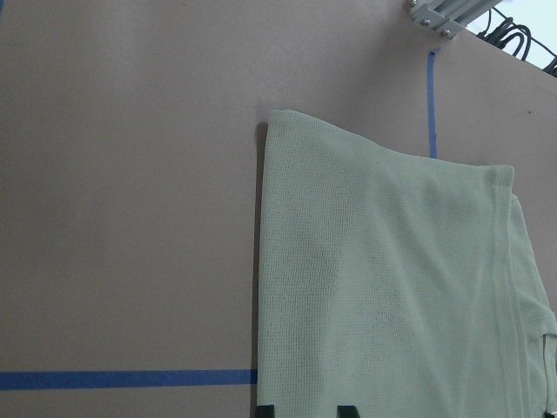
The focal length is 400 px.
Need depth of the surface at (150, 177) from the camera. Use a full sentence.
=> The depth of the surface at (150, 177) is 28.8 centimeters.
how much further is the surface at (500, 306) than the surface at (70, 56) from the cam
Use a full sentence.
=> Relative to the surface at (70, 56), the surface at (500, 306) is further back by 15.0 centimeters.
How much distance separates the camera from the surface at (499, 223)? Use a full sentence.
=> Relative to the camera, the surface at (499, 223) sits at a depth of 45.8 centimeters.
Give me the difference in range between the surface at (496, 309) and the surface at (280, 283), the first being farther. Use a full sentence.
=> Seen from the camera, the surface at (496, 309) lies further off than the surface at (280, 283) by about 10.9 centimeters.
